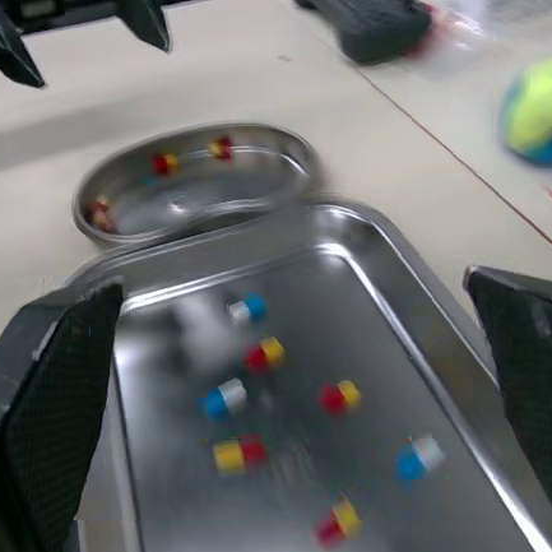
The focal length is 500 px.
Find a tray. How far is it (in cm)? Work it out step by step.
Location: (269, 171)
Opposite edges: (73, 211), (312, 151)
Span in pixels = √((312 - 73)² + (211 - 151)²) = 246 px
Real span ≈ 17.9 cm
Depth = focal length × real span / span in pixels = 500 × 17.9 / 246 = 36.4 cm
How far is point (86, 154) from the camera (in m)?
0.425
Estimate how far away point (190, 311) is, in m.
0.299
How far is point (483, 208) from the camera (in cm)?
34.1
